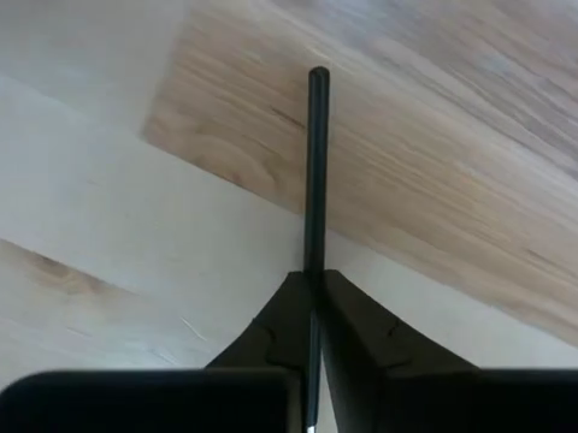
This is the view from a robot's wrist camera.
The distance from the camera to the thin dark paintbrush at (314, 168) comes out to 4 inches.
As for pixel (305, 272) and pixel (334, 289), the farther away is pixel (305, 272).
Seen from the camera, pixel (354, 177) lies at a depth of 4 inches.
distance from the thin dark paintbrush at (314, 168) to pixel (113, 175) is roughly 2 inches
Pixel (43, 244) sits 4 inches from the camera.
